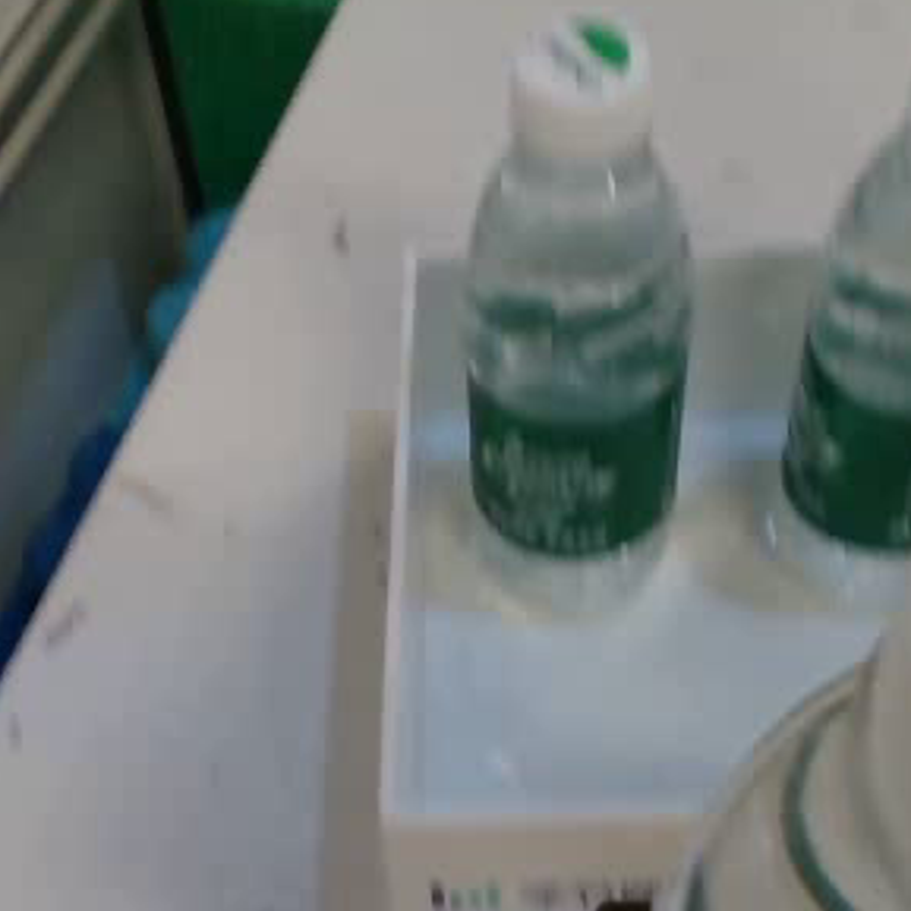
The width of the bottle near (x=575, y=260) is 56 millimeters.
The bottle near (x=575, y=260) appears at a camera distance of 461 millimeters.
